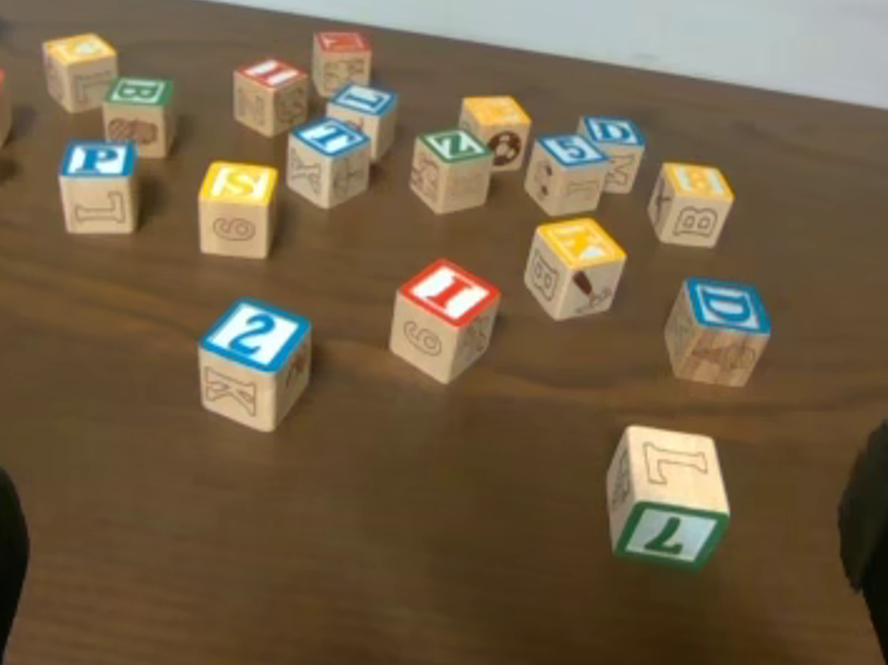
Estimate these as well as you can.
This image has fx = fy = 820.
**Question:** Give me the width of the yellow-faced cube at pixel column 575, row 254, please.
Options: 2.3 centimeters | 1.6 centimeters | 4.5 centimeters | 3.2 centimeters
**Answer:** 4.5 centimeters

